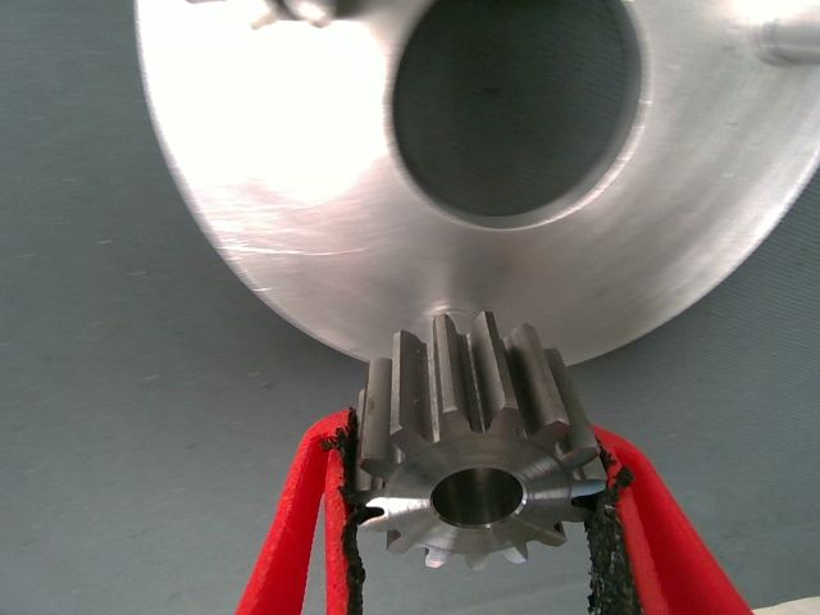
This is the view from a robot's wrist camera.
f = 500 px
With y growing downward, would a filter keeping objects whose y is smaller than the y of the disc keep the steel planetary gear?
No.
If someone said the steel planetary gear is to the right of the disc in this photo, would they be right?
Yes.
Answer true or false: the steel planetary gear is to the right of the disc.
True.
Which of the steel planetary gear or the disc survives longer if the picture is cropped upward from its bottom?
The disc.
